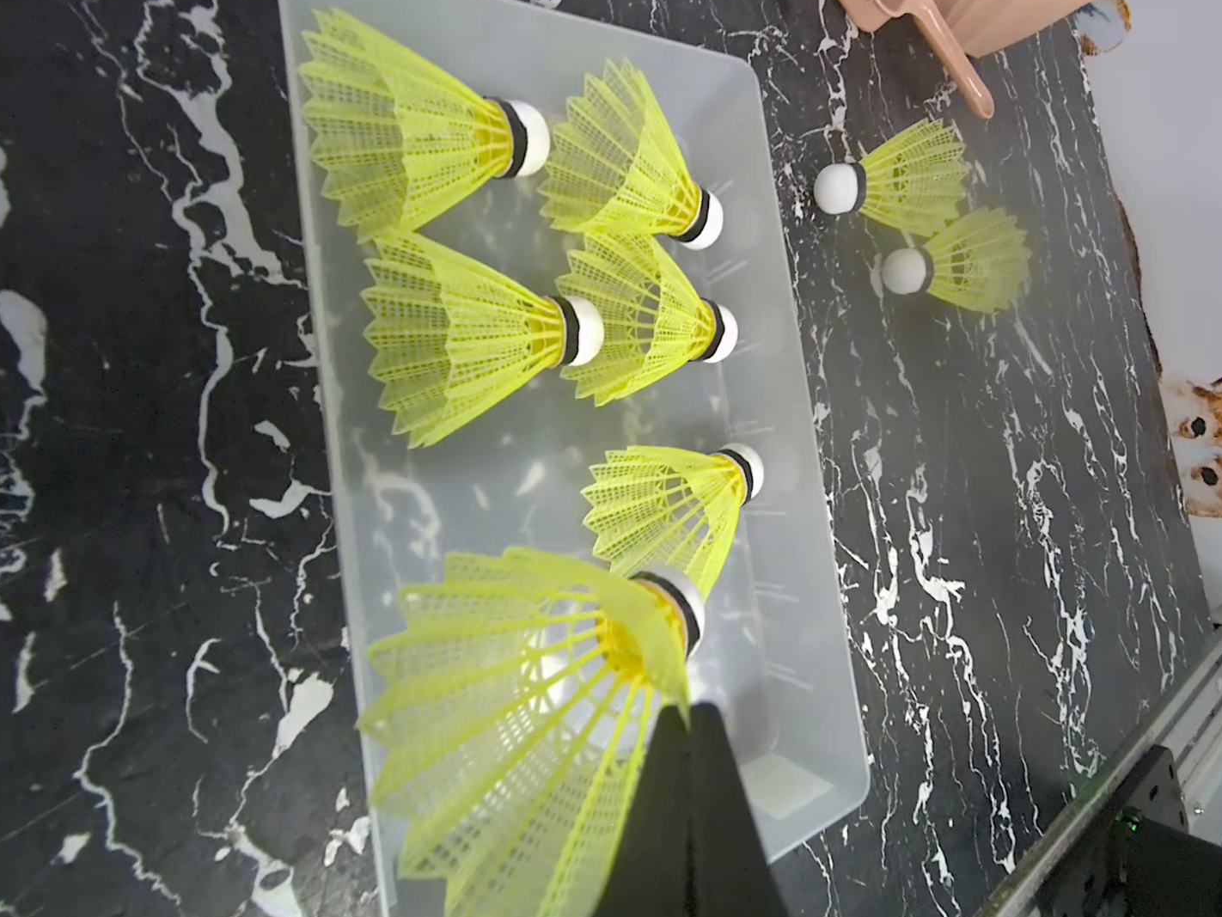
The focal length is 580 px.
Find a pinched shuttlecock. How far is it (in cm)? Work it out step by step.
Position in the image: (414, 139)
Edge pixels: (357, 230), (438, 67)
Apparent span = √((438 - 357)² + (230 - 67)²) = 182 px
True span ≈ 5.5 cm
Depth = focal length × true span / apparent span = 580 × 5.5 / 182 = 17.5 cm
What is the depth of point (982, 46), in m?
0.429
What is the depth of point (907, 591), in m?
0.337
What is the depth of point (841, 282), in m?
0.342
